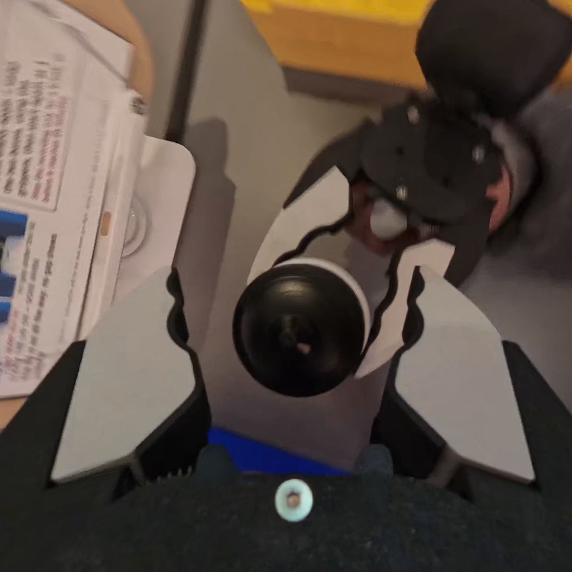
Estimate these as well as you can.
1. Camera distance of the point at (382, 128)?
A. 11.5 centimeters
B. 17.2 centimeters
B.
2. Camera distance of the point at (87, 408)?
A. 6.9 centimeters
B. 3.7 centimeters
A.
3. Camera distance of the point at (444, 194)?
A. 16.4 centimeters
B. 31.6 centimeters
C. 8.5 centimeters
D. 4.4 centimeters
A.
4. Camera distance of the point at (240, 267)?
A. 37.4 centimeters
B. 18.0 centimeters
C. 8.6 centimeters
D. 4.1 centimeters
A.
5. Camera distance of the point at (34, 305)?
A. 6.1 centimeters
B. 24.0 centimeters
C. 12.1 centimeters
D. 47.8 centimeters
B.
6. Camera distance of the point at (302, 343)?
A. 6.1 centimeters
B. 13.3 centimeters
B.
